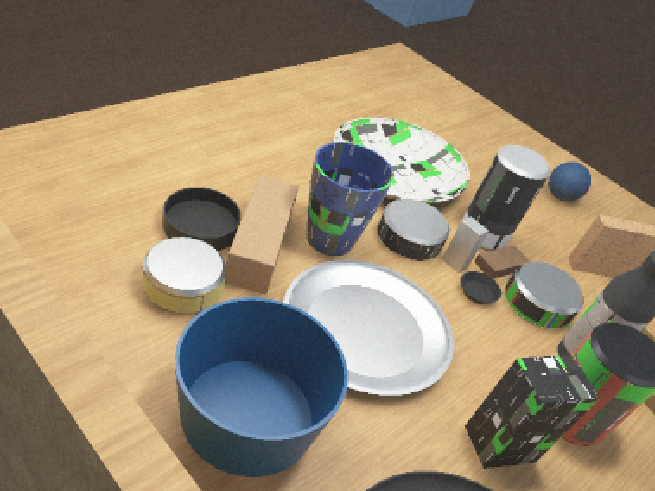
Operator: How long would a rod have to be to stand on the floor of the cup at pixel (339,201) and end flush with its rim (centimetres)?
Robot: 10.4
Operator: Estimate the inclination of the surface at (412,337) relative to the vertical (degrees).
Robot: 90
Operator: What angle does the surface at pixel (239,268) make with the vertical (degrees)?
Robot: 0
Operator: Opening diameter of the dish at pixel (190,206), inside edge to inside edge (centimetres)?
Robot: 8.5
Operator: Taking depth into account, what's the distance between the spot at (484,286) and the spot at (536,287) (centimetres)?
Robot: 6.0
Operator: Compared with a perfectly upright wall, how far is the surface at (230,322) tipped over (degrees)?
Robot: 7
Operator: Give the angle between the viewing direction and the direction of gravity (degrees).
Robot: 50
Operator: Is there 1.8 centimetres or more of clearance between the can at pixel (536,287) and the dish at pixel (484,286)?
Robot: no
